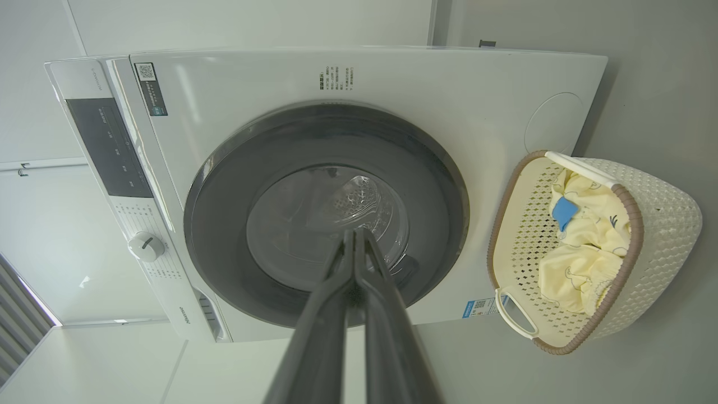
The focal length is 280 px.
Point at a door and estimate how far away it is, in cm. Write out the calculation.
Location: (224, 197)
Endpoints: (185, 237), (464, 185)
Apparent size = sqrt((464 - 185)**2 + (237 - 185)**2) = 284 px
Actual size ~ 43.6 cm
Depth = focal length * actual size / apparent size = 280 * 43.6 / 284 = 43.0 cm
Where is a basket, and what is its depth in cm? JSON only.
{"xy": [662, 224], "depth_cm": 29.8}
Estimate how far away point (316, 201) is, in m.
0.519
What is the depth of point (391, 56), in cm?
36.2
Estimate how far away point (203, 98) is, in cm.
35.6
